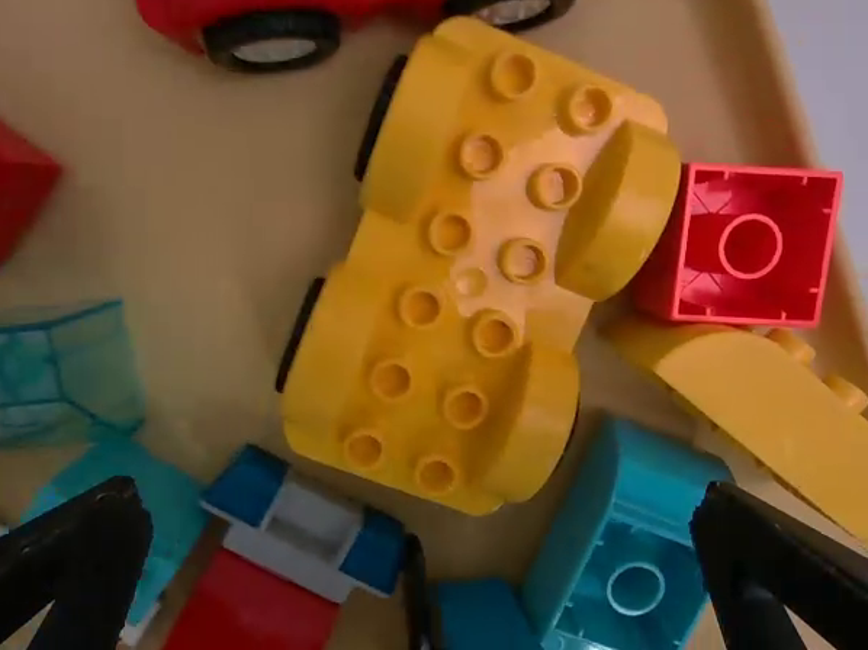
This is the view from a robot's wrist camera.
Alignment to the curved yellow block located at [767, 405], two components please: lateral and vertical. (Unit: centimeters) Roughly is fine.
The offset is 7 cm right and 1 cm up.
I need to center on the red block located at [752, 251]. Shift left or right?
The red block located at [752, 251]? right.
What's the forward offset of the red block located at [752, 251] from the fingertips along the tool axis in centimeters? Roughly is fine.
4 cm or so.
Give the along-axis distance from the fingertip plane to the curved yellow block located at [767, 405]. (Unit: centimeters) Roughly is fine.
2 cm along the approach axis.
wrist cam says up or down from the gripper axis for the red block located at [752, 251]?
Shift up.
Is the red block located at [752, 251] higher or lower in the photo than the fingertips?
In the photo, the red block located at [752, 251] appears higher than the fingertips.
